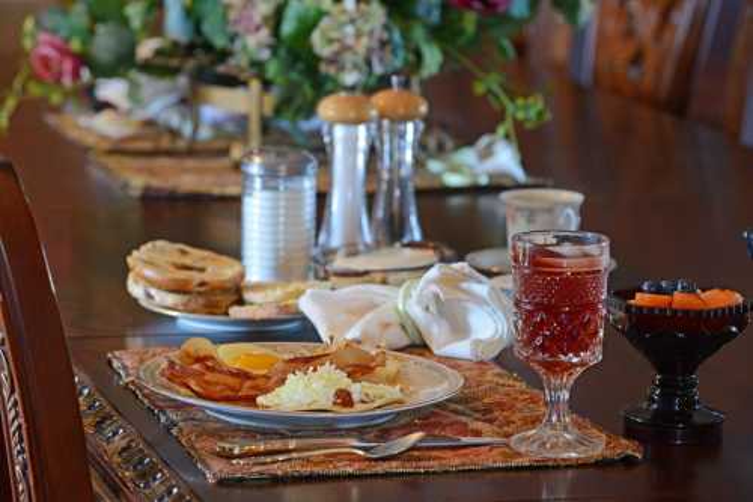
Question: I want the one farther from the camera, the white cloth napkin at <417, 314> or the butter knife.
Answer: The white cloth napkin.

Question: How wide must the gripper open to fit around the stemmed goblet?
Answer: 7 centimetres.

Question: Measure the woven placemat at <452, 416> for me, longest side.
Answer: 43 centimetres.

Question: Please, the length of the plate of toast at <211, 290>?
Answer: 18 centimetres.

